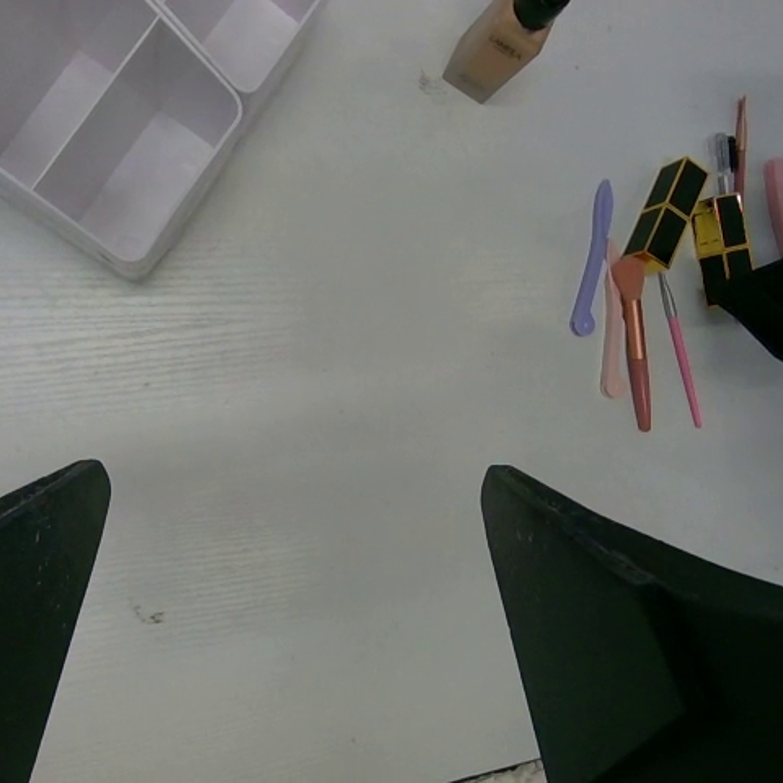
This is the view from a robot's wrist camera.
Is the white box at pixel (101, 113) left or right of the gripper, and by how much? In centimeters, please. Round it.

9 centimeters left.

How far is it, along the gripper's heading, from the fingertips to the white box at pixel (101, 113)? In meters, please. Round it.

Around 0.19 meters.

